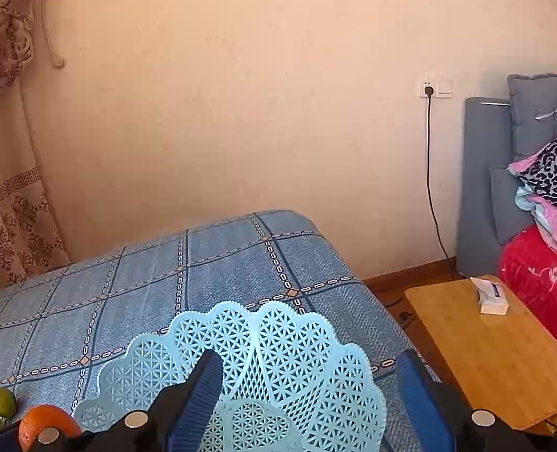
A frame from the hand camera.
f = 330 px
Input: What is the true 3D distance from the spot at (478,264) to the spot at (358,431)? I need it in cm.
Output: The straight-line distance between the spot at (478,264) and the spot at (358,431) is 144.2 cm.
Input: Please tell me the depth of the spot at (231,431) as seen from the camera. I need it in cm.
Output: The camera is separated from the spot at (231,431) by 20.1 cm.
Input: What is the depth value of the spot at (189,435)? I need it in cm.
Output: The spot at (189,435) has a depth from the camera of 7.7 cm.
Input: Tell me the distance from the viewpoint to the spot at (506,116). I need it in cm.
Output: The spot at (506,116) lies at roughly 109.9 cm from the camera.
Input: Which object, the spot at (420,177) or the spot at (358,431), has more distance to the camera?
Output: From the camera's viewpoint, the farther of the spot at (420,177) and the spot at (358,431) is the spot at (420,177).
